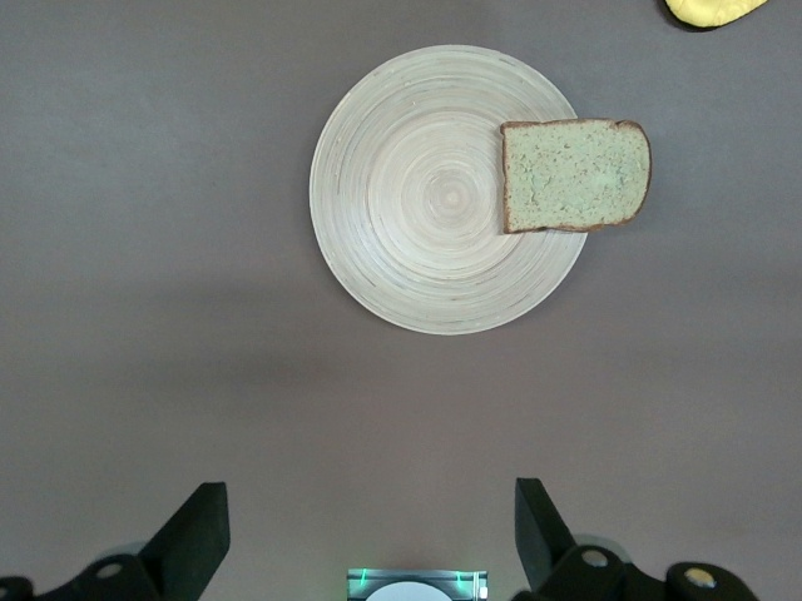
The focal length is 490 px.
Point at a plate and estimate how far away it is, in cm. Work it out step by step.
Location: (426, 207)
Opposite edges: (430, 46), (459, 335)
Span in the image = √((459 − 430)² + (335 − 46)²) = 290 px
Real span ≈ 30.5 cm
Depth = focal length × real span / span in the image = 490 × 30.5 / 290 = 51.5 cm
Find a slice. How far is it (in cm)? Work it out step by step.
Location: (574, 175)
Opposite edges: (504, 178), (651, 173)
Span in the image = √((651 − 504)² + (178 − 173)²) = 147 px
Real span ≈ 14.1 cm
Depth = focal length × real span / span in the image = 490 × 14.1 / 147 = 47.0 cm
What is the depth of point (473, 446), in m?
0.620
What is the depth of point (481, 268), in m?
0.556
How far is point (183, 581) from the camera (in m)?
0.120
